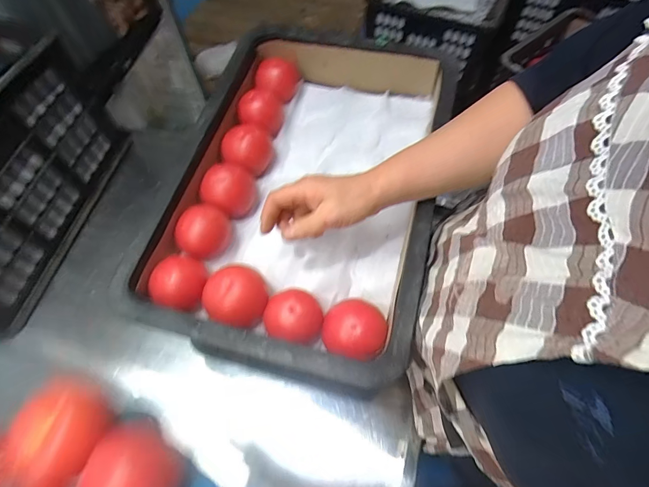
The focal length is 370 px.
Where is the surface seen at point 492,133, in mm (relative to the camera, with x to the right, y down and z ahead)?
(173, -113, 385)

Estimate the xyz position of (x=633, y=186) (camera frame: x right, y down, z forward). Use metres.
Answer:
(0.156, -0.029, 0.189)

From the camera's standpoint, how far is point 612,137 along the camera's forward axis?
0.214 metres

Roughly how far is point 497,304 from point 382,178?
19.9 cm

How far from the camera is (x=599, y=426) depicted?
6.80 inches

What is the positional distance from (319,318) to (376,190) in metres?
0.156

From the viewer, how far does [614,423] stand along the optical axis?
168 mm

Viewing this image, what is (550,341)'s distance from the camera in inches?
8.02

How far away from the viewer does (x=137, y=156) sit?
0.915 metres

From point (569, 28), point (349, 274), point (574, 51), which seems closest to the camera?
point (574, 51)

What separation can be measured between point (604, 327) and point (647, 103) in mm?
123

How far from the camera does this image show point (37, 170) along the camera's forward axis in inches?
26.37

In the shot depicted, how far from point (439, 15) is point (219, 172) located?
1.406 meters

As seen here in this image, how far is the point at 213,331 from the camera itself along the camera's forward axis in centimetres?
43.1

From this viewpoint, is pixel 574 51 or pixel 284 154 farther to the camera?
pixel 284 154

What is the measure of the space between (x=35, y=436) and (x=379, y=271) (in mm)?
374

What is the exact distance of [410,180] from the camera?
404 millimetres

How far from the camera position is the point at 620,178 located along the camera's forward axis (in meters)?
0.198

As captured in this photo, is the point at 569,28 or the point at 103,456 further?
the point at 569,28

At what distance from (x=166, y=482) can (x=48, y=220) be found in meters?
0.633

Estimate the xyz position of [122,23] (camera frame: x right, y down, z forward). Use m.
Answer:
(-0.793, -0.860, 1.465)

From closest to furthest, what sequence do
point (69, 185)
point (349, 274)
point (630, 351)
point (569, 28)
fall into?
point (630, 351), point (349, 274), point (69, 185), point (569, 28)
